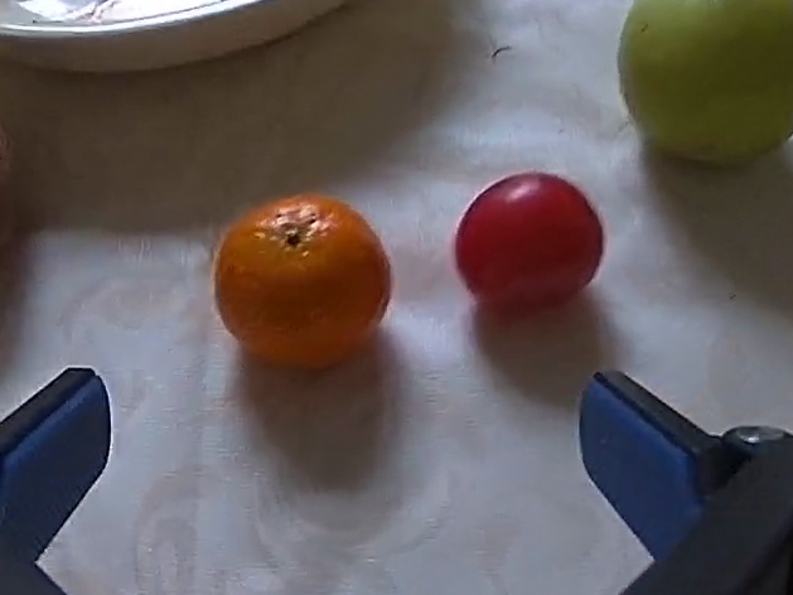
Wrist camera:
Q: Which has the shorter real-world length, the red tomato seen at (531, 237) or the green apple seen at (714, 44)?
A) the red tomato
B) the green apple
A: A) the red tomato
Q: Quick one: in the image, is the orange seen at (300, 271) down or up from the green apple?
A) up
B) down
A: B) down
Q: Relative to the red tomato seen at (531, 237), where is the green apple seen at (714, 44) along the camera's left/right, up/down and forward/back axes?
A) right: 1.9 inches, up: 1.7 inches and forward: 0.5 inches
B) right: 1.9 inches, down: 1.7 inches and forward: 0.5 inches
C) left: 1.9 inches, up: 1.7 inches and forward: 0.5 inches
D) left: 1.9 inches, down: 1.7 inches and forward: 0.5 inches
A: A) right: 1.9 inches, up: 1.7 inches and forward: 0.5 inches
Q: Hey, quick question: would the orange seen at (300, 271) be narrow enough for the gripper if the fingers open to 0.7 inches?
A) No
B) Yes
A: A) No
Q: Which direction, right or left, gets the red tomato seen at (531, 237) over to the orange seen at (300, 271)?
A) left
B) right
A: A) left
